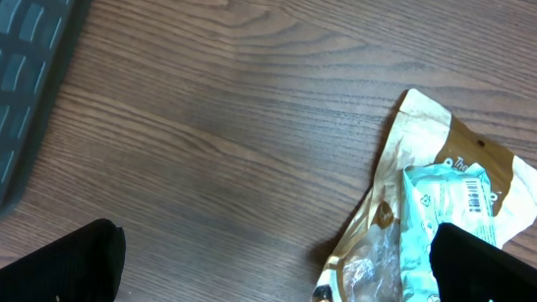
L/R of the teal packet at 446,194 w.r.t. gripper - Right
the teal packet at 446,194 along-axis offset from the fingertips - 4.8 inches
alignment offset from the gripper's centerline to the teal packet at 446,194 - Right by 5.2 inches, down by 3.1 inches
